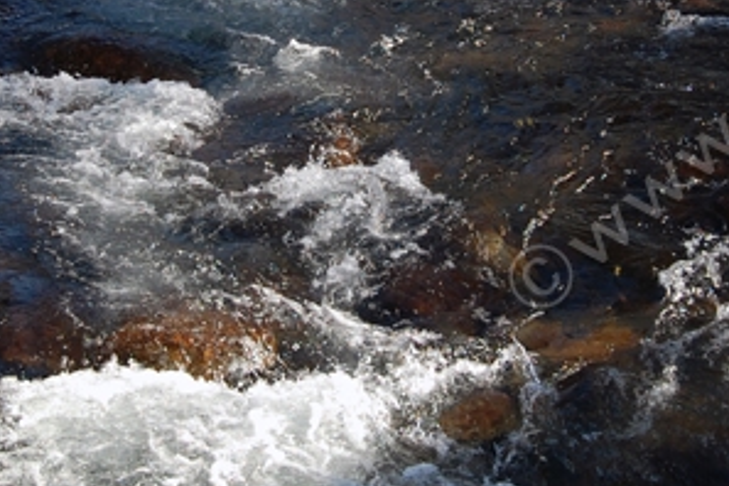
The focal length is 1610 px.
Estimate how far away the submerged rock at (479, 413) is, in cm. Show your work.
Edges: (439, 418), (520, 418)
Actual size ≈ 25.9 cm
Size in the image = 520 - 439 = 81 px
Depth = focal length × actual size / size in the image = 1610 × 25.9 / 81 = 514.8 cm
